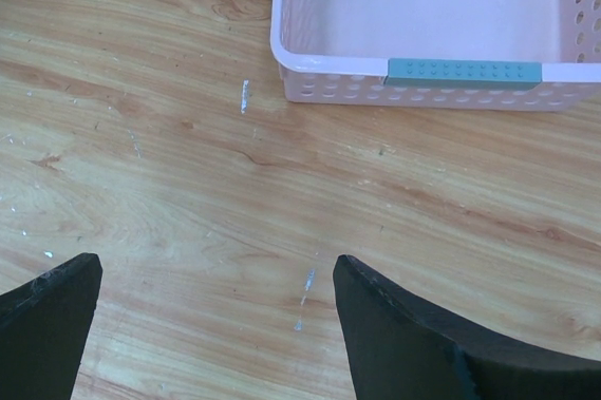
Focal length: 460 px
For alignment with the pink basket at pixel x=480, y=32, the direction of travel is right.
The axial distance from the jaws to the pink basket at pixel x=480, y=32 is 0.226 m.
